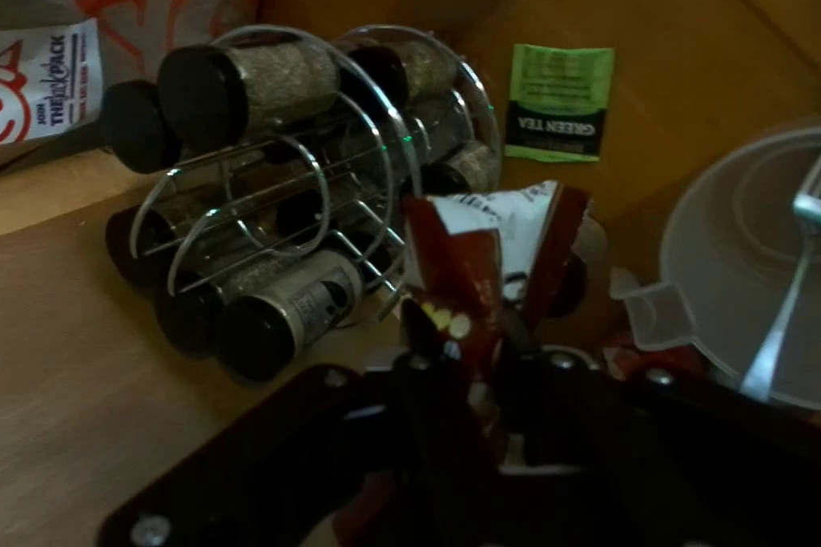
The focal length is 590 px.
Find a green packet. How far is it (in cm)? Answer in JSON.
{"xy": [561, 77], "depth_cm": 39.4}
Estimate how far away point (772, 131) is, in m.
0.34
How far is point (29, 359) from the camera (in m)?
0.32
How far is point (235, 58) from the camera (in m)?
0.26
